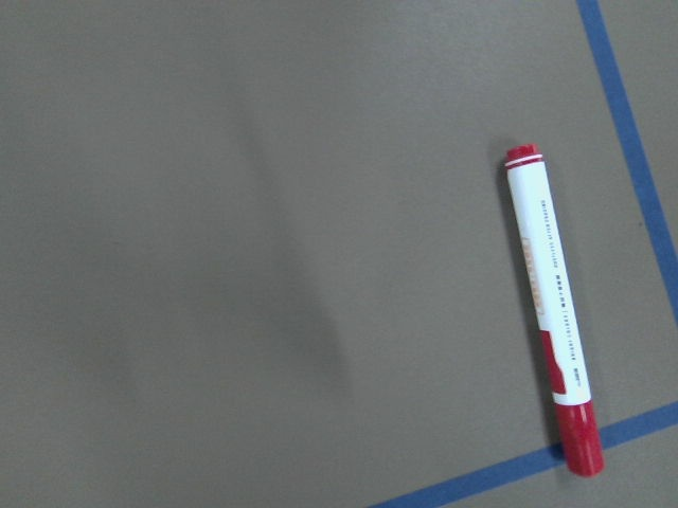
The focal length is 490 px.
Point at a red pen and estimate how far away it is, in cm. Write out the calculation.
Location: (554, 306)
Opposite edges: (521, 145), (588, 477)
Apparent span = √((588 − 521)² + (477 − 145)²) = 339 px
Real span ≈ 15.1 cm
Distance = focal length × real span ÷ apparent span = 490 × 15.1 ÷ 339 = 21.8 cm
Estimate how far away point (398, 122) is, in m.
0.225
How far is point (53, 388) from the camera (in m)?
0.215
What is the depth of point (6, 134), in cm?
21.5
